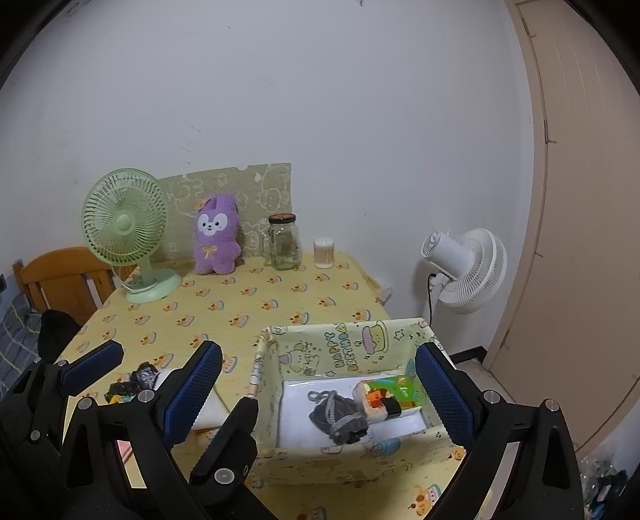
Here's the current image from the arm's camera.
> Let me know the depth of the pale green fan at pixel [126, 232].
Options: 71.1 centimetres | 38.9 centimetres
38.9 centimetres
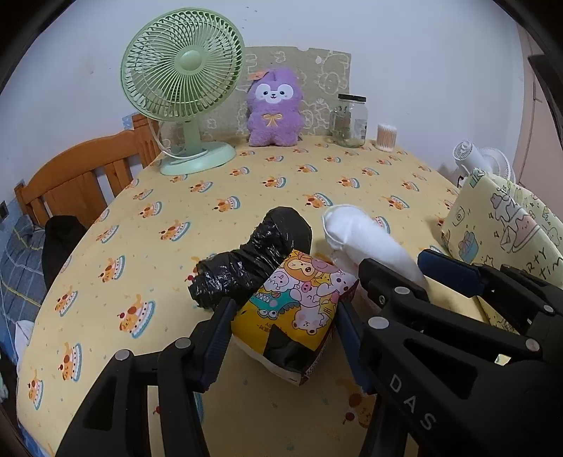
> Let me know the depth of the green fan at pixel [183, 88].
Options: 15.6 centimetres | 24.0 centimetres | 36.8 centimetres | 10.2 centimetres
24.0 centimetres
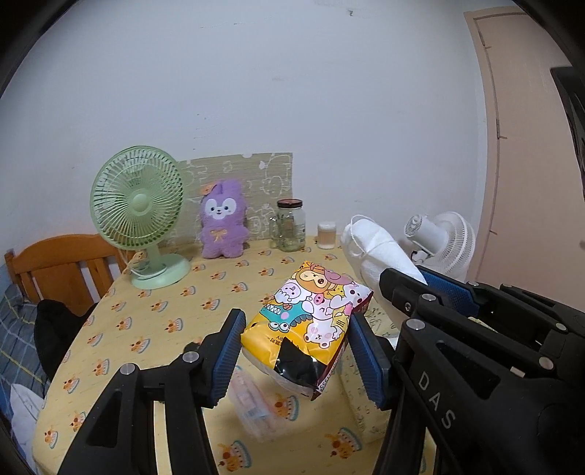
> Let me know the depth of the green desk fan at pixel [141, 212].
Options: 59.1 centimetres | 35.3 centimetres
35.3 centimetres
